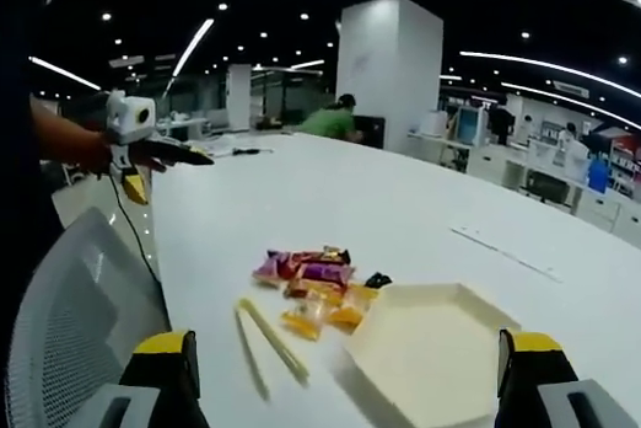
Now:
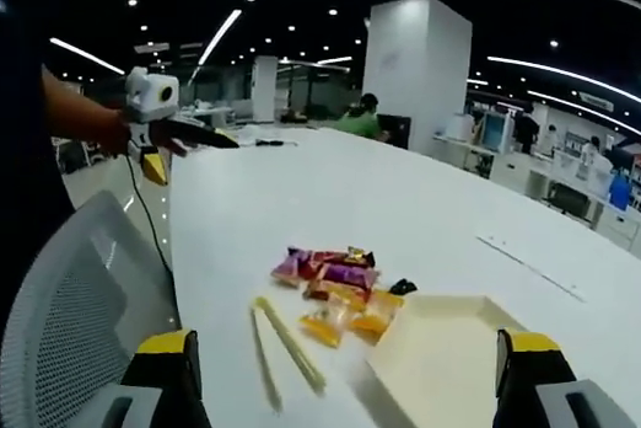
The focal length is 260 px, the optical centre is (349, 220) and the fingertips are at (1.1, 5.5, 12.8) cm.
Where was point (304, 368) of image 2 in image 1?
[288, 360]
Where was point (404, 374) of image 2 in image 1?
[381, 361]
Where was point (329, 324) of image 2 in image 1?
[308, 319]
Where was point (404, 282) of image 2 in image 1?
[379, 275]
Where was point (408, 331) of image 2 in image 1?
[383, 321]
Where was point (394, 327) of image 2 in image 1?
[369, 318]
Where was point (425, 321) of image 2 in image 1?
[400, 311]
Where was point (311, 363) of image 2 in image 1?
[294, 356]
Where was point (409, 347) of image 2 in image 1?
[385, 336]
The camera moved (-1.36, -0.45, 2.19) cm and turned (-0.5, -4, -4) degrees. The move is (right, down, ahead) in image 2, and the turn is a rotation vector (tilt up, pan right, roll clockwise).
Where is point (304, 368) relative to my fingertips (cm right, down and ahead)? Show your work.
In image 1: (288, 360)
Lens distortion: significant, but it mostly cancels in the depth
With the camera's turn undone = (288, 360) rotated by (0.5, 4, 4) degrees = (298, 351)
Parallax in y = 351 - 368 = -17 px
Pixels from centre = 351 - 220 = 131 px
Depth = (focal length * move down - pixels from centre * move ahead) / parallax = (260 * (-0.45) - 131 * 2.19) / (-17) = (-117 - 286.89) / (-17) = -403.89 / (-17) = 23.8 cm
Right of the camera ~ -4.7 cm
Down from the camera ~ 15.5 cm
From the fingertips = (right, down, depth) - fingertips = (-4.7, 15.5, 23.8) - (1.1, 5.5, 12.8) = (-5.8, 10.0, 11.0) cm
Between the fingers? no
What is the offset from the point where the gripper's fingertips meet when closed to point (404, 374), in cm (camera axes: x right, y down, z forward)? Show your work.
In image 1: (381, 361)
Lens distortion: too large to triangulate
Depth by eye ~ 23.1 cm
Right of the camera ~ 5.7 cm
Down from the camera ~ 16.0 cm
From the fingertips = (right, down, depth) - fingertips = (5.7, 16.0, 23.1) - (1.1, 5.5, 12.8) = (4.6, 10.5, 10.3) cm
Between the fingers? no
